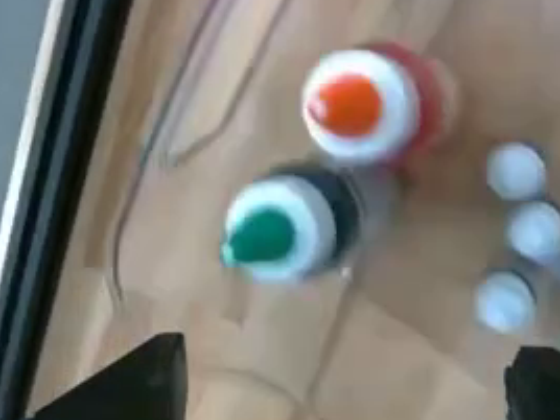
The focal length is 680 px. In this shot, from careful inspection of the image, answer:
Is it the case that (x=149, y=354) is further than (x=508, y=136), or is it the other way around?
(x=508, y=136)

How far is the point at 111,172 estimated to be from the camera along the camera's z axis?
319 mm

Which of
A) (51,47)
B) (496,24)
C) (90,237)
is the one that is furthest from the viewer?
(90,237)

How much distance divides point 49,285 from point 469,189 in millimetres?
208

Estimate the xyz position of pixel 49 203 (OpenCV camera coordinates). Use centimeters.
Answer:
(-10.8, -0.3, 31.9)

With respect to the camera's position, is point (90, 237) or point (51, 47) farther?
point (90, 237)

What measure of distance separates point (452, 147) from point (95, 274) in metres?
0.181

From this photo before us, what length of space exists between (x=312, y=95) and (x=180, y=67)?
0.141 metres

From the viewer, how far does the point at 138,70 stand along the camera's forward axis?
0.306 metres

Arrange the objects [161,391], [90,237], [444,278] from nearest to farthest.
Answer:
1. [161,391]
2. [444,278]
3. [90,237]

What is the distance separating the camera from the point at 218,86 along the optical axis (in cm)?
29.3

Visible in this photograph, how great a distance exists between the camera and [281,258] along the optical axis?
0.180 metres

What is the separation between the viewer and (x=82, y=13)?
298mm

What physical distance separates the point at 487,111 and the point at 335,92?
0.109 m

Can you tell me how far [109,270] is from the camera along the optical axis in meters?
0.328

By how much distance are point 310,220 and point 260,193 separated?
1.6cm

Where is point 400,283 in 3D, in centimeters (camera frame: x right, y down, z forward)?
(4.9, 3.0, 27.6)

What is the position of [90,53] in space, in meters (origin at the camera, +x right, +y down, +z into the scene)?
(-0.083, -0.068, 0.302)

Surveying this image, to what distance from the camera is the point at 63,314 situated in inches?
13.50

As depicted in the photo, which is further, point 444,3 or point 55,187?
point 55,187

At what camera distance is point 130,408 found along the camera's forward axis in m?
0.077

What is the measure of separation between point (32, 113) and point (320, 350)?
0.561ft

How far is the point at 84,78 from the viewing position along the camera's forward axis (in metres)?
0.304
